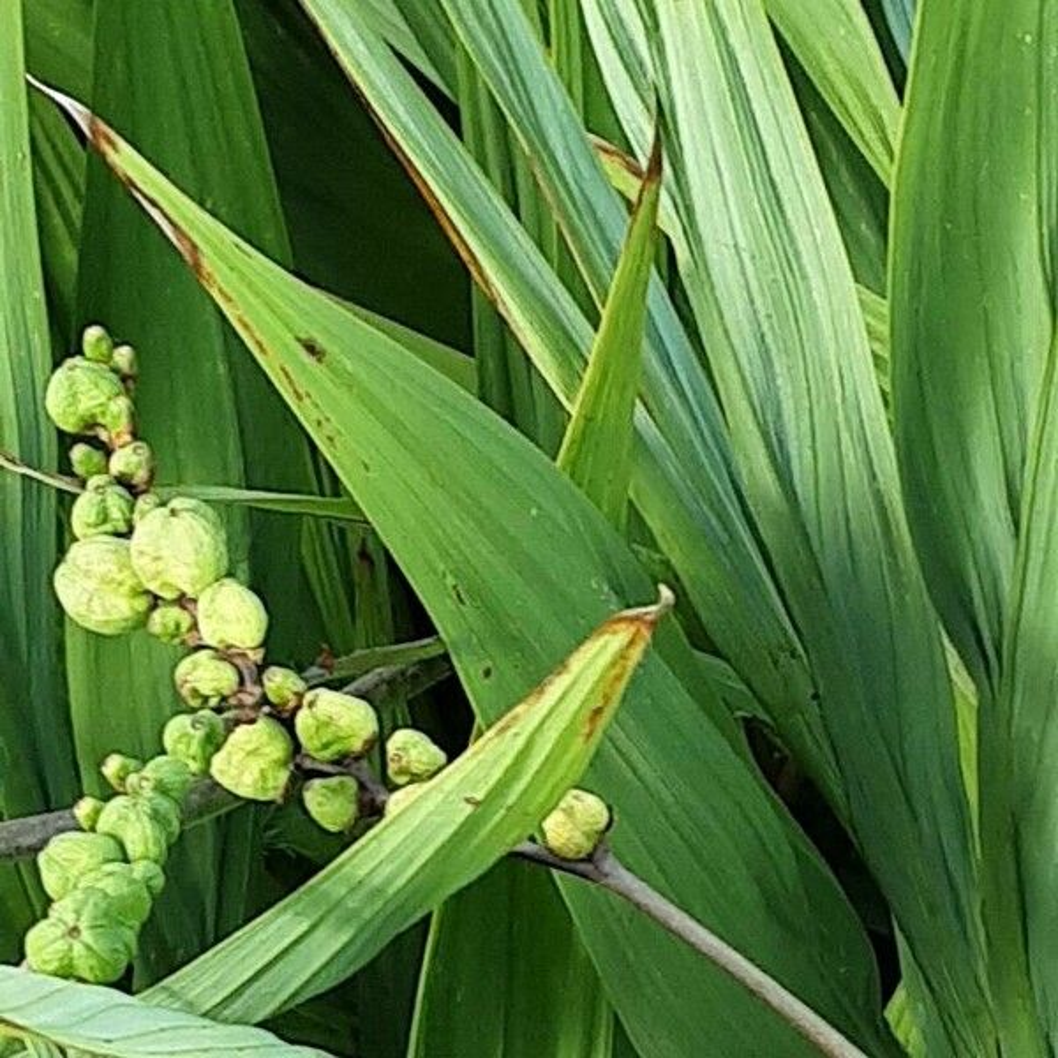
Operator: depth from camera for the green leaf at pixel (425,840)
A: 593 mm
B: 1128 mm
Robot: A: 593 mm
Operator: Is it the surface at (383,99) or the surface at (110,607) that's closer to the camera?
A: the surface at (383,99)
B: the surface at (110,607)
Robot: B: the surface at (110,607)
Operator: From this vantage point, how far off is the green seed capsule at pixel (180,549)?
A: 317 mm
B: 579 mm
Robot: B: 579 mm
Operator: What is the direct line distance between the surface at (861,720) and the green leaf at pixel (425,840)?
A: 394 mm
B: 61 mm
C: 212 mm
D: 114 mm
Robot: C: 212 mm
